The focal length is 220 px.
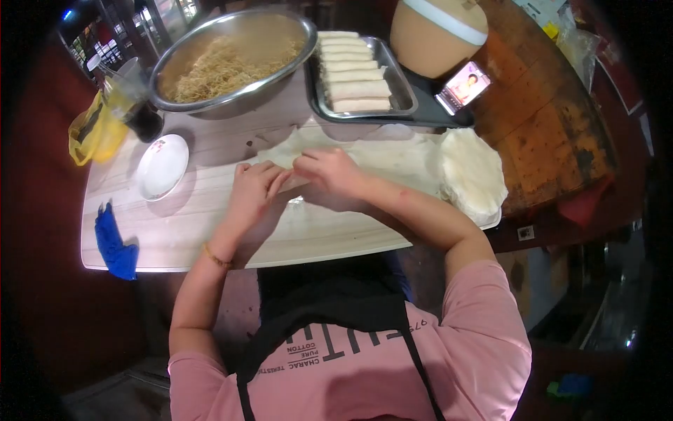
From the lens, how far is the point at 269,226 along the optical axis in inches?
14.33

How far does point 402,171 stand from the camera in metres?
0.425

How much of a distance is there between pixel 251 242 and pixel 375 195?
0.222 m

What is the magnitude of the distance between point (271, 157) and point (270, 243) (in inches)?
6.48

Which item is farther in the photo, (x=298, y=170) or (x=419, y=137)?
(x=419, y=137)

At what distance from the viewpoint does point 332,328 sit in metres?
0.230

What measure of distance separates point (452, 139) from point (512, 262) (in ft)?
5.142

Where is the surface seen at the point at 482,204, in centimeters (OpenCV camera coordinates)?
(32.4, -1.2, 38.2)

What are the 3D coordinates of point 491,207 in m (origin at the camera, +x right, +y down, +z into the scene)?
(0.353, -0.007, 0.382)

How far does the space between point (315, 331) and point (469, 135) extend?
525 millimetres

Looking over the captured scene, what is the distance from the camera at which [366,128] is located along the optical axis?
1.435ft

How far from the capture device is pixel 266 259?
36.2 centimetres

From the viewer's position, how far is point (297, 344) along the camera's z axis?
0.213m

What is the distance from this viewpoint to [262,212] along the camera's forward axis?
331 mm

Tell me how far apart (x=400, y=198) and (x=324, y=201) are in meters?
0.137

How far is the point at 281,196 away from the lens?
0.359 m

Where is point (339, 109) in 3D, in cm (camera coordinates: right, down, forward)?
(1.5, -19.0, 37.1)

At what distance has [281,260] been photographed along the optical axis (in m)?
0.367

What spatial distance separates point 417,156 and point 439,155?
1.98 inches
